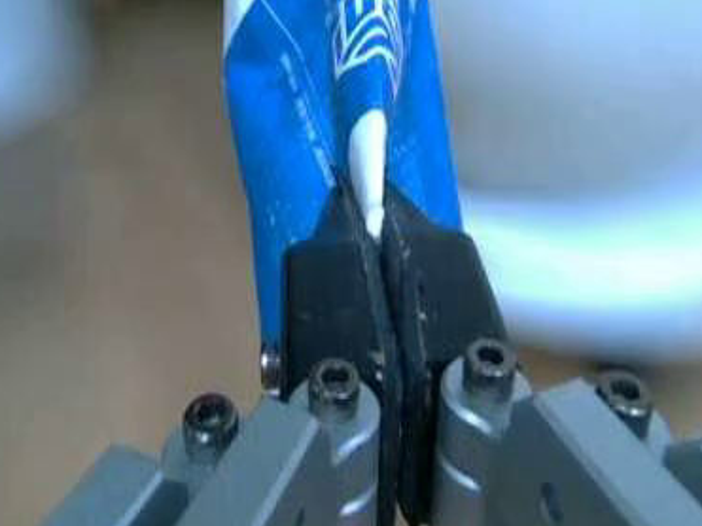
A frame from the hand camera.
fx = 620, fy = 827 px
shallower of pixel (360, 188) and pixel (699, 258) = Pixel (360, 188)
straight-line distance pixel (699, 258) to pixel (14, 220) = 57.9 centimeters
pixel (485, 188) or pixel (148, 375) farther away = Pixel (148, 375)
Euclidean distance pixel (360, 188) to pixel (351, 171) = 0.5 centimeters
